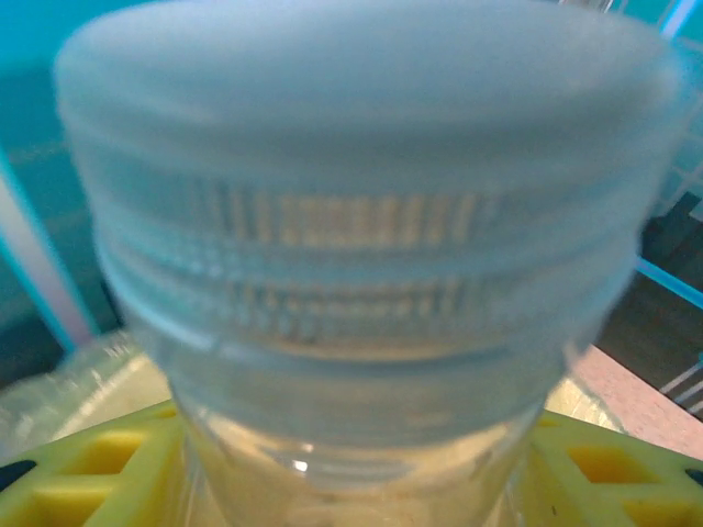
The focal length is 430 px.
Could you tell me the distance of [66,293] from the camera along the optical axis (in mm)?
211

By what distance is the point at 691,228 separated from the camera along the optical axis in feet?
1.512

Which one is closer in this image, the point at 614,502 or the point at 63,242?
the point at 614,502

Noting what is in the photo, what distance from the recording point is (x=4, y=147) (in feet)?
0.506

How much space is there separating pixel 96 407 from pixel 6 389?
3.47 inches

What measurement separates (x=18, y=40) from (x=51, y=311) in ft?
0.417

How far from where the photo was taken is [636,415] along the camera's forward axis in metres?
0.542

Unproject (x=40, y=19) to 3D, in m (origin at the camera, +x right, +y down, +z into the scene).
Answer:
(-0.104, -0.081, 0.141)

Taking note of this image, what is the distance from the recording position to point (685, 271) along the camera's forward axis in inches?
19.11

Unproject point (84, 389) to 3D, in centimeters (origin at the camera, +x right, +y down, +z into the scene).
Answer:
(-11.6, 5.5, 18.4)

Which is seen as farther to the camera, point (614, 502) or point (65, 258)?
point (65, 258)

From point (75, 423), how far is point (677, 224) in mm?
569

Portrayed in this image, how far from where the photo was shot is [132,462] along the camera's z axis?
0.206 feet

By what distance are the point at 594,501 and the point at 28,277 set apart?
225 mm

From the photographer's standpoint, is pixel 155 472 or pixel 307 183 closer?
pixel 155 472

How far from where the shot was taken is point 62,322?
0.721 ft

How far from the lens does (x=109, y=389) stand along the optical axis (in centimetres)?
17.9
